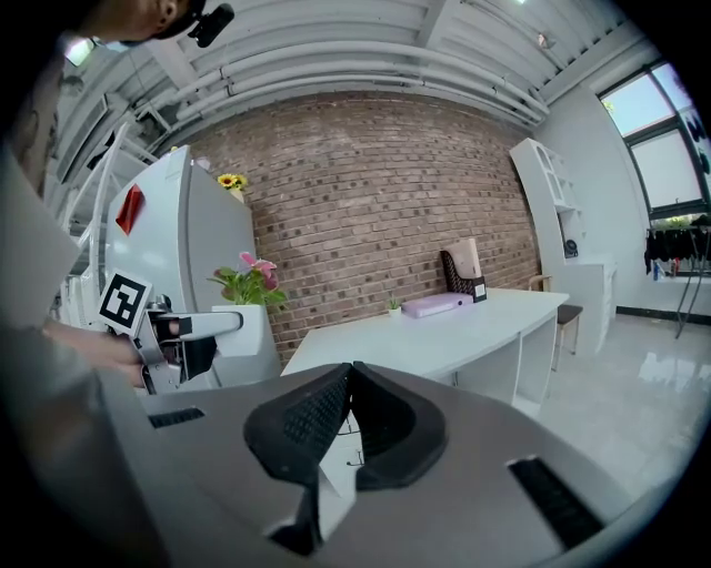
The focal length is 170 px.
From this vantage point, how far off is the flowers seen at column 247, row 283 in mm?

230 mm.

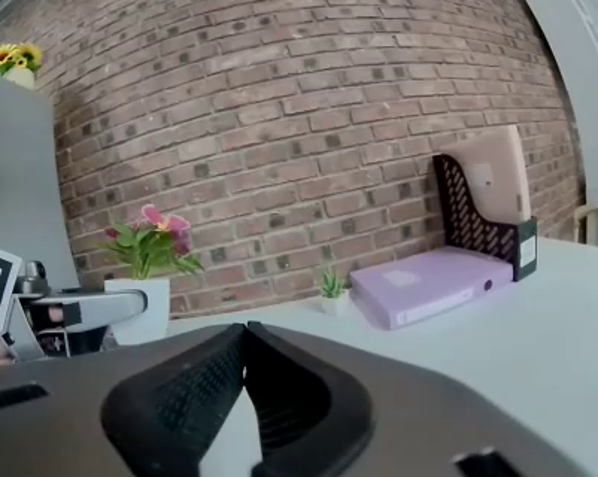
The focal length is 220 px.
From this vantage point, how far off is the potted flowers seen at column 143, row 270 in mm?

213 mm.

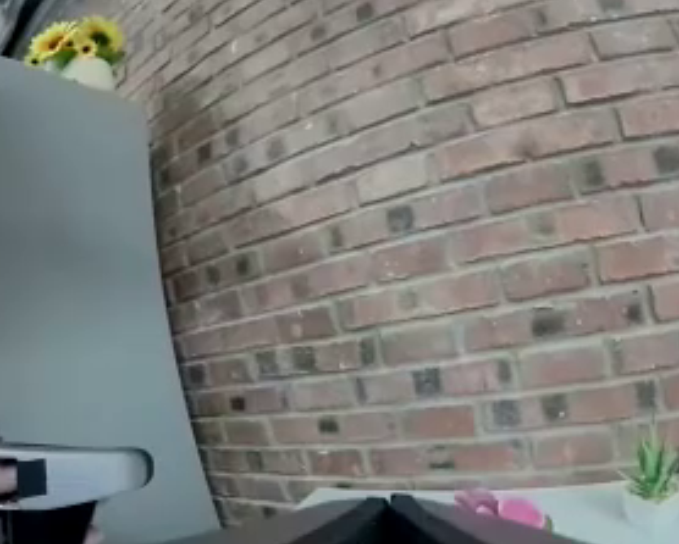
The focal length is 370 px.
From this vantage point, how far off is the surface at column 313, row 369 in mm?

580 mm.

